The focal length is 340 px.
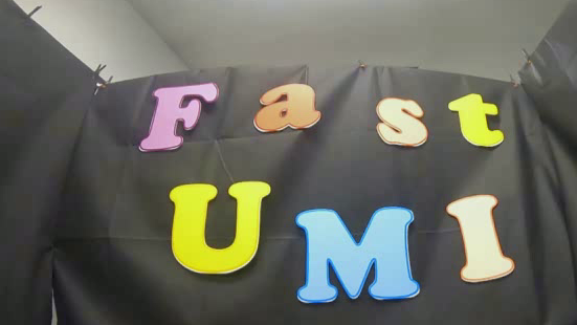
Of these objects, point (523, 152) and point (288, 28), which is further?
point (288, 28)

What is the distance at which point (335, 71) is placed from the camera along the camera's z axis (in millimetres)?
1223

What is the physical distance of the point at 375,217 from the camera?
88.6 cm

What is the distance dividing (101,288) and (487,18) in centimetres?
245.9

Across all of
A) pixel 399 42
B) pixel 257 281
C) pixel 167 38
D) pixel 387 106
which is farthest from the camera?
pixel 167 38

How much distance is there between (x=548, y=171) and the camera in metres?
0.798

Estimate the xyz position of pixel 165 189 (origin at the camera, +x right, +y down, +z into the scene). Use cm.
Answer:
(-41.2, 8.0, 110.5)

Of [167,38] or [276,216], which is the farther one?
[167,38]

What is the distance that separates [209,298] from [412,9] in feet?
6.762

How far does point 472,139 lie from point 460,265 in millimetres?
461

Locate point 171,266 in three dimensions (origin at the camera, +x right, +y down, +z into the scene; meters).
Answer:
(-0.365, 0.332, 0.950)

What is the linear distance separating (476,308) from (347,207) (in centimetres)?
46.7

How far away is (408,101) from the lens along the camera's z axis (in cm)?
108.8

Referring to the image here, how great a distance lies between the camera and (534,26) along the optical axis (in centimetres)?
158.5

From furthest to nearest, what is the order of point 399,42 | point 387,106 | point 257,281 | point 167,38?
point 167,38 → point 399,42 → point 387,106 → point 257,281

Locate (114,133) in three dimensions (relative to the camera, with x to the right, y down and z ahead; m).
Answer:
(-0.729, -0.183, 1.318)

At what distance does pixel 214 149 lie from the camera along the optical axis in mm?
1149

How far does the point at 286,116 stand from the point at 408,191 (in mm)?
499

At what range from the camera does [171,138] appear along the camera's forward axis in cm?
122.3

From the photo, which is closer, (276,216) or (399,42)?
(276,216)

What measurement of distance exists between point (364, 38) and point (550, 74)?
1.442 metres

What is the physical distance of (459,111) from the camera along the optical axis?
3.375 ft

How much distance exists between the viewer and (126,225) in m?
1.063
